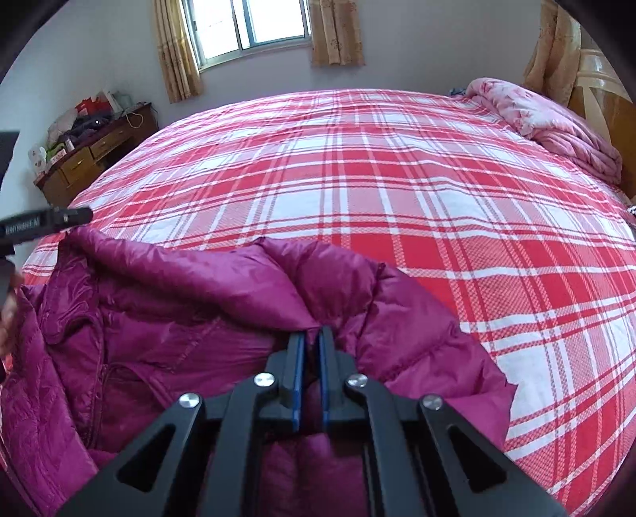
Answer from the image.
the spot at pixel (x=190, y=377) camera range = 0.112m
the spot at pixel (x=474, y=349) ↔ the spot at pixel (x=128, y=263) distance = 0.202m
the spot at pixel (x=474, y=349) distance from viewpoint = 0.092m
the spot at pixel (x=404, y=235) distance from viewpoint = 0.177m
far object the spot at pixel (x=190, y=349) vs the spot at pixel (x=196, y=146) = the spot at pixel (x=196, y=146)
